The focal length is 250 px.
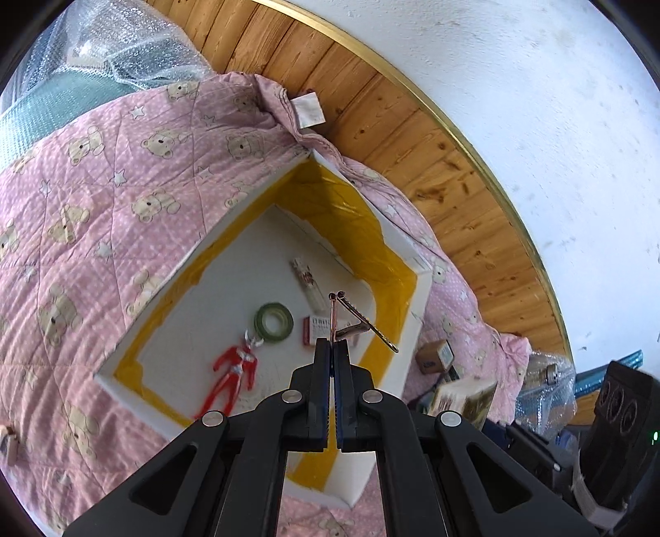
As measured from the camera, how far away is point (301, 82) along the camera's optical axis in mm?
352

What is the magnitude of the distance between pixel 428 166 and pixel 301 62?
296 mm

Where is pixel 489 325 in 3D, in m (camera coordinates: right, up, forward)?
(0.460, -0.131, 0.623)

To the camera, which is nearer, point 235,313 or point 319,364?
point 319,364

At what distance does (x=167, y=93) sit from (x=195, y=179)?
0.569ft

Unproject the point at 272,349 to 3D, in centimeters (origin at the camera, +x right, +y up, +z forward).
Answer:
(-6.9, -8.2, 28.7)

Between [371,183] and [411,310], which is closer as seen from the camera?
[411,310]

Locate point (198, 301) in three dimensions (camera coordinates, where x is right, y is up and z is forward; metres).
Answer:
(-0.146, -0.023, 0.254)

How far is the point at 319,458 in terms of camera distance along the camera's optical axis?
0.741ft

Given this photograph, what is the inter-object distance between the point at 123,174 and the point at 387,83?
1.357ft

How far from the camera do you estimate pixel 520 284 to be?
1.573 ft

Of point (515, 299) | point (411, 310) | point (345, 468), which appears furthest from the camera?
point (515, 299)

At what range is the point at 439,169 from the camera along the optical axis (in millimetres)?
391

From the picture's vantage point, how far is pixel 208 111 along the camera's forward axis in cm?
31.3

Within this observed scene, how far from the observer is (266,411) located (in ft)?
0.227

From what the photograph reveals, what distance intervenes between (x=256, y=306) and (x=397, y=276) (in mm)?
200

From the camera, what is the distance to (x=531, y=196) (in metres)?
0.340

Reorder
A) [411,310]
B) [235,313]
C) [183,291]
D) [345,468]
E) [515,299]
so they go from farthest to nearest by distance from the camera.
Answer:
1. [515,299]
2. [411,310]
3. [235,313]
4. [183,291]
5. [345,468]

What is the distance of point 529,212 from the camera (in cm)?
36.2

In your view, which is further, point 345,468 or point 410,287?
point 410,287

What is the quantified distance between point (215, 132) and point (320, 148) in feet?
0.611

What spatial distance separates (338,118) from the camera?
38.9cm

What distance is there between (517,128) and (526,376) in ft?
2.304
